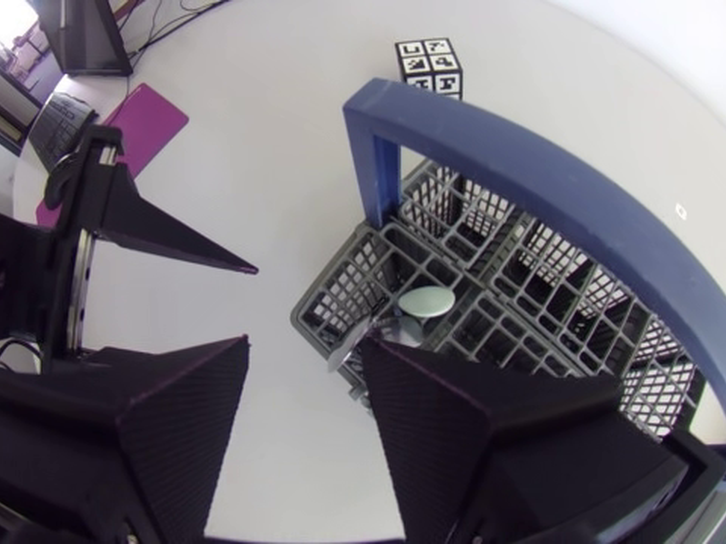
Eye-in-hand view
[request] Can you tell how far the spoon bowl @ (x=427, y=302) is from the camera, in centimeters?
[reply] 14.3 cm
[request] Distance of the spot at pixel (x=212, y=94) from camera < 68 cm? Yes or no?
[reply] yes
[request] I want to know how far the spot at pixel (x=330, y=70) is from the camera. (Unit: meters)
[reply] 0.390 m
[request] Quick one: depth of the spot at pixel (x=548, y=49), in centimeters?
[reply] 34.7 cm
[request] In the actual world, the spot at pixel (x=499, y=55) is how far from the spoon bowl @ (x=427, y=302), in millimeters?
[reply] 389 mm
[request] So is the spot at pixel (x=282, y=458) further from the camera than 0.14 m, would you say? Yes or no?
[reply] yes
